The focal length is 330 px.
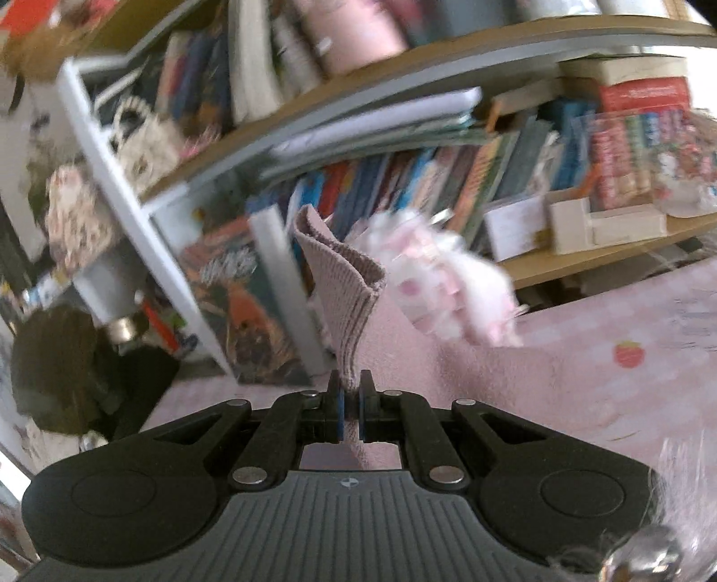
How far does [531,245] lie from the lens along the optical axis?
39.3 centimetres

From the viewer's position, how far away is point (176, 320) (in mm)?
616

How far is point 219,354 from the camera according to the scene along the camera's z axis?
0.521 metres

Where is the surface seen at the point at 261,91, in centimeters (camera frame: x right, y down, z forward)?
(-8.5, -20.6, 28.1)

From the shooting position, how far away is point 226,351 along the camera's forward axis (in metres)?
0.489

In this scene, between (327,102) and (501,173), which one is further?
(501,173)

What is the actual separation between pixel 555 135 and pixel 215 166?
0.500 m

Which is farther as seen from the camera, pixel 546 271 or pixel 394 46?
pixel 546 271

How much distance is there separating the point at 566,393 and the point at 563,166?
0.933 ft

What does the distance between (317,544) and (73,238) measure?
64.5 centimetres

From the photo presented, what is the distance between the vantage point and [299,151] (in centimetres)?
30.9

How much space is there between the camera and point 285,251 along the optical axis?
0.422 metres

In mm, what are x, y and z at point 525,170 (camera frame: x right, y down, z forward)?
(230, -163, 363)

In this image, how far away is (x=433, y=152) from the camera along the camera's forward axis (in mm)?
387

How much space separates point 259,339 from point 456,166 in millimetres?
346

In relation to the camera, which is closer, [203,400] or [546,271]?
[546,271]

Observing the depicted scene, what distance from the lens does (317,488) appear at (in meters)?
0.053

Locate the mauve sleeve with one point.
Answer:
[347, 291]
